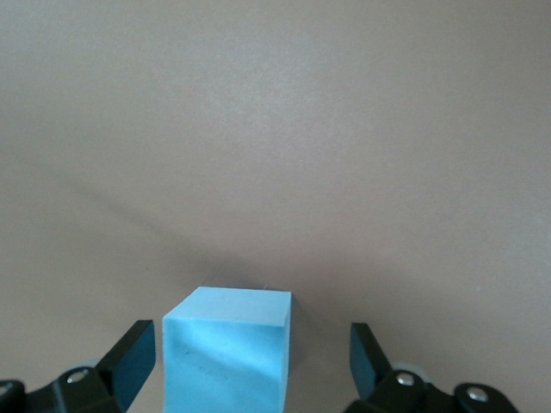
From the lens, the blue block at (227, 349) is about 15.8 cm away.
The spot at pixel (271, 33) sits 21.3 cm from the camera.
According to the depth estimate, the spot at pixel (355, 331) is 13.6 cm from the camera.
